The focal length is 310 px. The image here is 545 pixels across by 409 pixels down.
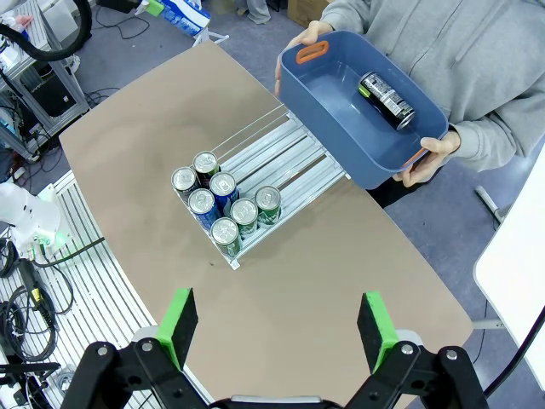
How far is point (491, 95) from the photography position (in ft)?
1.46

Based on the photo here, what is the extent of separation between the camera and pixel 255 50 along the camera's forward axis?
2007mm

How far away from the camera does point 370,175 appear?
464 millimetres

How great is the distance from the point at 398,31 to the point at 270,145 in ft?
1.38

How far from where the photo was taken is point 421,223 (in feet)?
5.54

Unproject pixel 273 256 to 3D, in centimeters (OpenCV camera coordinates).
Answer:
(0.4, 9.8, 69.3)

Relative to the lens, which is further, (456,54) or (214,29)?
(214,29)

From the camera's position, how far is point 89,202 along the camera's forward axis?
2.366 feet

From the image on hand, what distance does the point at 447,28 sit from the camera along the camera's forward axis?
421 millimetres

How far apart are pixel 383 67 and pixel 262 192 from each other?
1.119 feet

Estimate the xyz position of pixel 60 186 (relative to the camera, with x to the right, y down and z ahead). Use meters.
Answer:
(-0.728, -0.092, 0.876)

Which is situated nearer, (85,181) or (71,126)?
(85,181)

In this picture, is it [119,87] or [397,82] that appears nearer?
[397,82]

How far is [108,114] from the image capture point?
31.72 inches

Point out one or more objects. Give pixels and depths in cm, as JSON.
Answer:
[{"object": "dispenser", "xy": [289, 157], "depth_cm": 76.8}]

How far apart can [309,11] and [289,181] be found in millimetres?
1865

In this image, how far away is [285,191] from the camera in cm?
73.7

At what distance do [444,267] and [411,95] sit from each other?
57.55 inches
